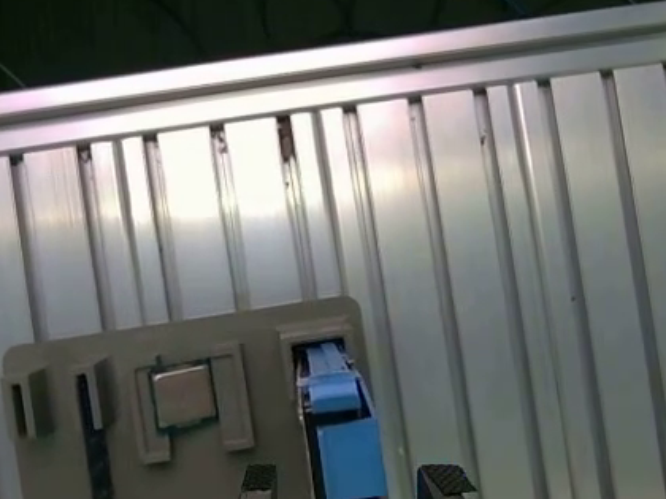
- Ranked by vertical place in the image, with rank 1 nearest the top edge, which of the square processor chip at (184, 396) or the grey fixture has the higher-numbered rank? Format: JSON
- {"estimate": "the grey fixture"}
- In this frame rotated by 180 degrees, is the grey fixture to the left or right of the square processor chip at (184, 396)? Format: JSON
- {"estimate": "right"}
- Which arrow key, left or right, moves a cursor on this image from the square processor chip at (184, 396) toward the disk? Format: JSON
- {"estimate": "right"}
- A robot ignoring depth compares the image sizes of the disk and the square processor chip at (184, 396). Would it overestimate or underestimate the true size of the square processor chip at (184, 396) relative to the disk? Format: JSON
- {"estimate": "underestimate"}
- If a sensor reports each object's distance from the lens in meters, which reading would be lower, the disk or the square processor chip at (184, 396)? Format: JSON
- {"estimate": "the disk"}
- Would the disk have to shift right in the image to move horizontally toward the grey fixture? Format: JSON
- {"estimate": "no"}
